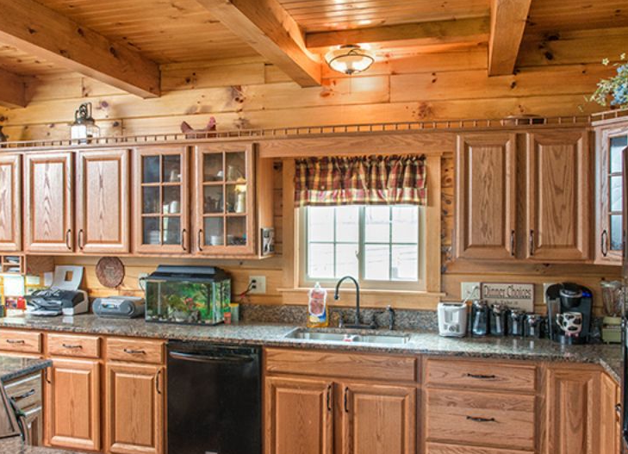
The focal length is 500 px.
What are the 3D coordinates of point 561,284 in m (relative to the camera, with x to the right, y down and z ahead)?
(1.47, 0.34, 2.84)

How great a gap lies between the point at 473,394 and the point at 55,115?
365 cm

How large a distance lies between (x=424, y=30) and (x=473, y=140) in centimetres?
68

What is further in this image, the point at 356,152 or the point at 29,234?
the point at 29,234

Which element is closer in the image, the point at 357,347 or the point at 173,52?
the point at 357,347

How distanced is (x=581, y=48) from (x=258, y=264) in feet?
8.10

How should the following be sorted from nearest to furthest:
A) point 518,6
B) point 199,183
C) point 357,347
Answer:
point 518,6 → point 357,347 → point 199,183

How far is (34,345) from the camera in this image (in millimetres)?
3424

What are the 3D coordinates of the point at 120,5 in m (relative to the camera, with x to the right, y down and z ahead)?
(-1.01, -1.17, 2.76)

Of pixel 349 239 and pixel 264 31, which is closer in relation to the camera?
pixel 264 31

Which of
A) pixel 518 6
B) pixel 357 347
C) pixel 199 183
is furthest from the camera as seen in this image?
pixel 199 183

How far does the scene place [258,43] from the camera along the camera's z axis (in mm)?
2569

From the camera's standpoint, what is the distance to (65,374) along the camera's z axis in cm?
334

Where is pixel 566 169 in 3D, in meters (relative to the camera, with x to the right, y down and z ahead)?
(1.39, -0.32, 2.64)

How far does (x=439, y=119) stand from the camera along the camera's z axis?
3145mm

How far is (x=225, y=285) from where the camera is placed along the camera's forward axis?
3.44 m

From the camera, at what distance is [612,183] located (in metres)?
2.48

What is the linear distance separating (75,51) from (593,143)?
115 inches

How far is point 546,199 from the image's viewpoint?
2670 millimetres

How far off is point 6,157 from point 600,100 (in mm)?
3949

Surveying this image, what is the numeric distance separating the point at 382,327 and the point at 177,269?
143cm

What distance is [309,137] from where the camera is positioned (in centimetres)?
311

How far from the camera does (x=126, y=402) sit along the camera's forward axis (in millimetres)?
3192
